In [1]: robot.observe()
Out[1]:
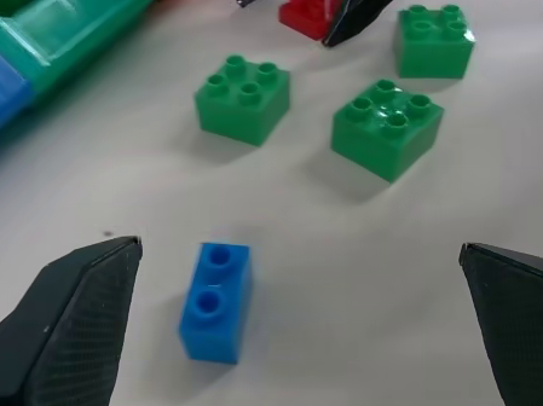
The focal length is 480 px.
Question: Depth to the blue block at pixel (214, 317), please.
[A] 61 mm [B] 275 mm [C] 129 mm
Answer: C

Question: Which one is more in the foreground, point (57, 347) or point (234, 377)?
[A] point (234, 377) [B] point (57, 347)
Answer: B

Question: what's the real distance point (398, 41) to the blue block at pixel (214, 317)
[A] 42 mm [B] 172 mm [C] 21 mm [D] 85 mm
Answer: B

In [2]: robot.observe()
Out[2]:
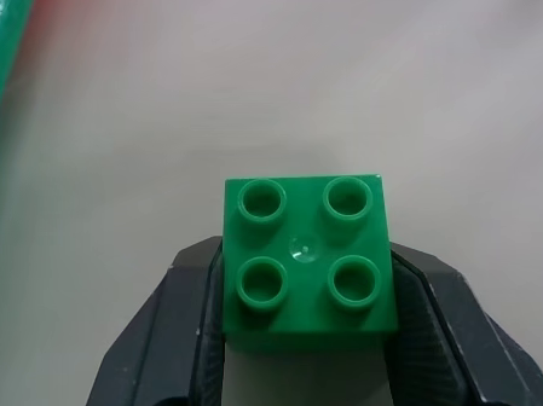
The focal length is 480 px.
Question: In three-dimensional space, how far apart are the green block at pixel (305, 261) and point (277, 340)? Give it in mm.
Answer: 15 mm

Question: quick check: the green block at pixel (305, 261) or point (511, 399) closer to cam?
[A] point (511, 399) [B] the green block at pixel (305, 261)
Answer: A

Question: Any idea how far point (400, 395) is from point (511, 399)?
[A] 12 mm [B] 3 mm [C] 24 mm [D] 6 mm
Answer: C

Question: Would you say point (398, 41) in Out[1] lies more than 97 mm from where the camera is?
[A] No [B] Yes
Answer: B

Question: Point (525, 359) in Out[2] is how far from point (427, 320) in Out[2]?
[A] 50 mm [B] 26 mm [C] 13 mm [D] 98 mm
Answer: C

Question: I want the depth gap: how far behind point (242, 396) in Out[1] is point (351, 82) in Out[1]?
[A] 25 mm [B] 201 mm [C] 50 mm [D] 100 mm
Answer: D

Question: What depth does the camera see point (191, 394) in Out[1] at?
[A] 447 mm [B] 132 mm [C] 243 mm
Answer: B

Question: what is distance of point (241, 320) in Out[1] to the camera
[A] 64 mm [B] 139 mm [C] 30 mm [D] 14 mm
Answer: B

